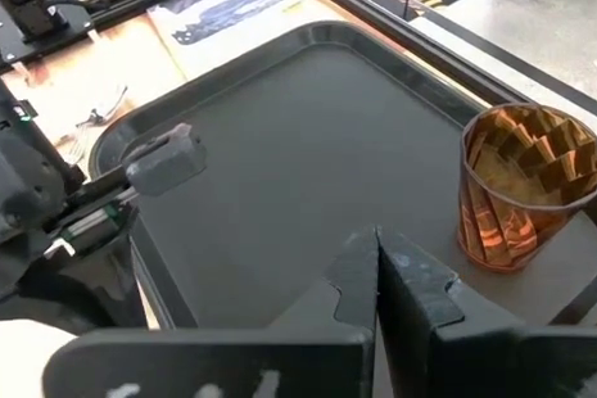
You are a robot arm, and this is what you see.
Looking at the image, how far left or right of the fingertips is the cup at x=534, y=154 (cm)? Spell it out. Fourteen centimetres right
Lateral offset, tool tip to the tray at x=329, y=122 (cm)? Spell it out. Two centimetres left
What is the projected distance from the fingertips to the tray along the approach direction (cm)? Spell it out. Thirty-seven centimetres
